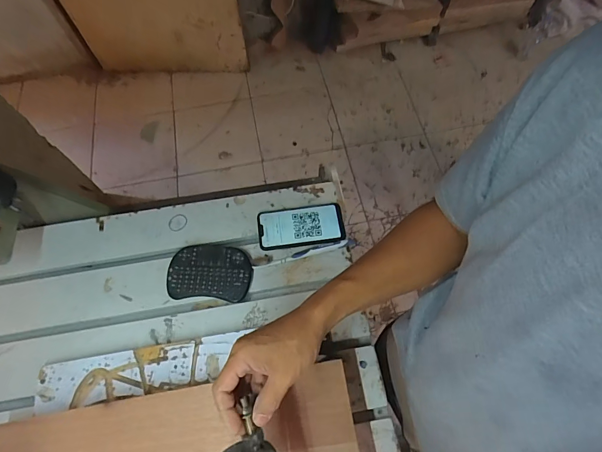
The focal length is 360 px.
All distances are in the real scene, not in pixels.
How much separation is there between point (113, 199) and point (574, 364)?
1671 millimetres

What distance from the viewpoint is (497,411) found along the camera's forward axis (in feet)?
1.001

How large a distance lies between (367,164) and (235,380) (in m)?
1.377

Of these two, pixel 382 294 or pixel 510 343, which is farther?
pixel 382 294

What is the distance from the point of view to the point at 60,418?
0.474m

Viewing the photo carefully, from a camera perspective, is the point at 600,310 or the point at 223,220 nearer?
the point at 600,310

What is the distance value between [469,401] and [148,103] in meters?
1.814

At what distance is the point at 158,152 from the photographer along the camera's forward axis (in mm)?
1720

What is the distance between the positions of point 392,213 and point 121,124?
1.336 metres

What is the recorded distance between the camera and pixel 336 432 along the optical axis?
46.6cm

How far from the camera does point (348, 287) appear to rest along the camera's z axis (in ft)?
1.323

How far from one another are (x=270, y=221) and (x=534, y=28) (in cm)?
196.5

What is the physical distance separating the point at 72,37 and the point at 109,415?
1.902 meters

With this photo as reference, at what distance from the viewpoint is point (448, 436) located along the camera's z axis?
38.8cm

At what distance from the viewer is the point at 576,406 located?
0.760 feet

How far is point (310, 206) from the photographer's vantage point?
0.669 meters

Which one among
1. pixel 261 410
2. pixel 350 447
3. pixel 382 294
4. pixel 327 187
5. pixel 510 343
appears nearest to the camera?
pixel 510 343

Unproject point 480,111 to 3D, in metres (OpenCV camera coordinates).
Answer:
(0.866, -0.553, 1.726)

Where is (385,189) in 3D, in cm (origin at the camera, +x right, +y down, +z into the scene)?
(37.5, -16.3, 157.6)

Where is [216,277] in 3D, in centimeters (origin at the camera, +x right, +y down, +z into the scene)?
(-14.5, 8.7, 60.7)

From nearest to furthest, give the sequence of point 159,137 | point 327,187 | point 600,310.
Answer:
point 600,310 → point 327,187 → point 159,137

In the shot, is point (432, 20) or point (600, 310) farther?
point (432, 20)

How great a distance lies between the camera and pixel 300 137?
160.3cm
